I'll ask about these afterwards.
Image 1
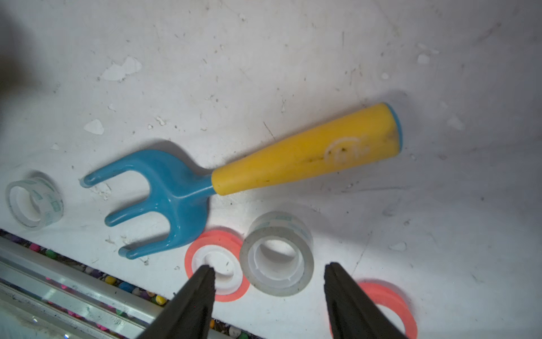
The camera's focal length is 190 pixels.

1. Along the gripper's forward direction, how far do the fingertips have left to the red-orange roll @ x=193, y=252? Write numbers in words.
four centimetres
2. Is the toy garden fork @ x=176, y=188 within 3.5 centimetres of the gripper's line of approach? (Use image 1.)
no
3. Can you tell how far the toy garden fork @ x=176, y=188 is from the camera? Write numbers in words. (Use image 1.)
twelve centimetres
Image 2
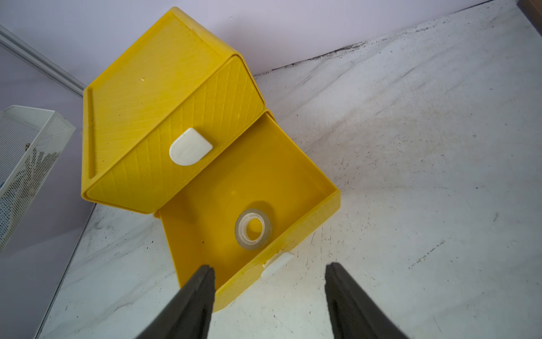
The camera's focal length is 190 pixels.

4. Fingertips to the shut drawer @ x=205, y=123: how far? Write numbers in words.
fifteen centimetres
